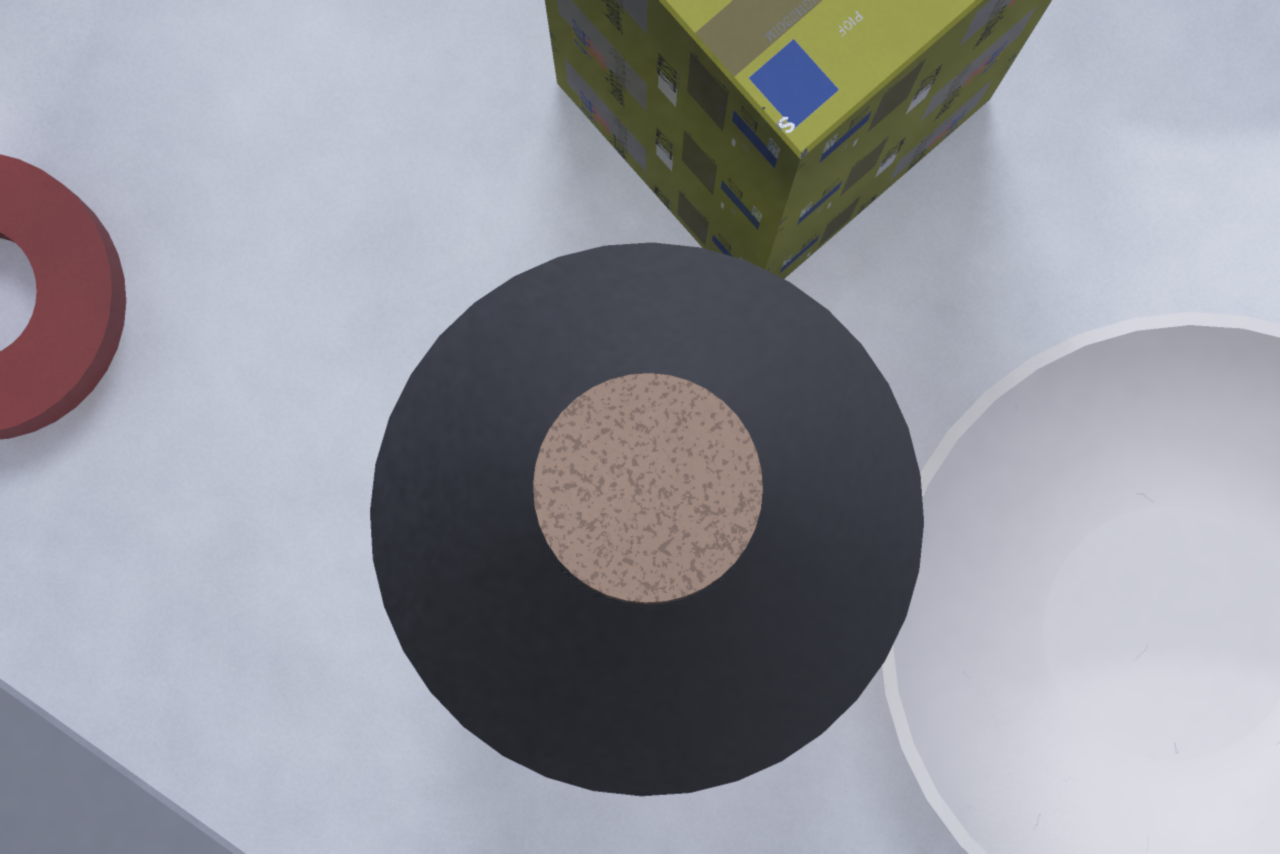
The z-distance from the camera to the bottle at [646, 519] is thirty-seven centimetres.
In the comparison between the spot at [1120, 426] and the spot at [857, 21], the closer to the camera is the spot at [857, 21].
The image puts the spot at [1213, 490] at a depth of sixty-seven centimetres.
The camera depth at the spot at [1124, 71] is sixty-nine centimetres.
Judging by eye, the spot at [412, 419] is forty-four centimetres from the camera.
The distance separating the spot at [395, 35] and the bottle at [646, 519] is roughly thirty-four centimetres.
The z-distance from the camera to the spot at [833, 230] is sixty-seven centimetres.
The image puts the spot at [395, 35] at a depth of sixty-nine centimetres.
